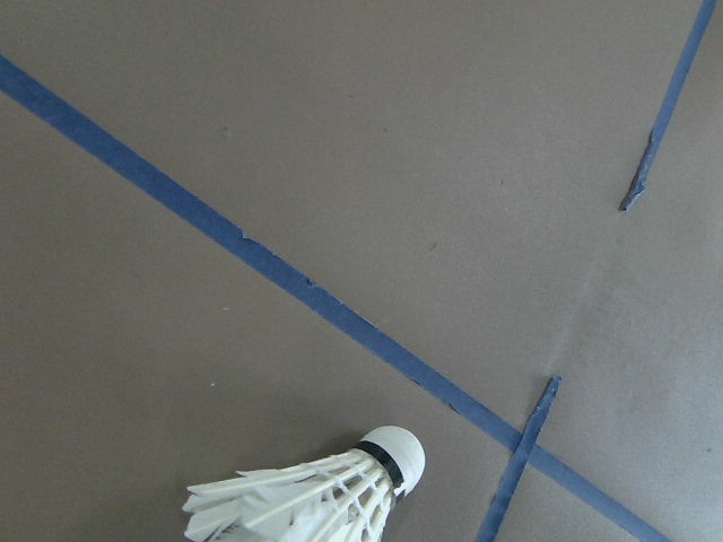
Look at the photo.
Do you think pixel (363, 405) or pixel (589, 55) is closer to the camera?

Pixel (363, 405)

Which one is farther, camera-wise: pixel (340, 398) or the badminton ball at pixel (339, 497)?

Pixel (340, 398)

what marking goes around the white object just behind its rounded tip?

a dark band

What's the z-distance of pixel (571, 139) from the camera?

29.1 cm

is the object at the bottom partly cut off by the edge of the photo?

yes, it's partly cut off

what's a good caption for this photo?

a white feathered shuttlecock lies on a brownish surface marked with strips of blue tape.

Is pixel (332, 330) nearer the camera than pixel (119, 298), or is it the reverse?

Pixel (119, 298)

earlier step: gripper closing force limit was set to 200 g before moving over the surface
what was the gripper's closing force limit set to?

200 g

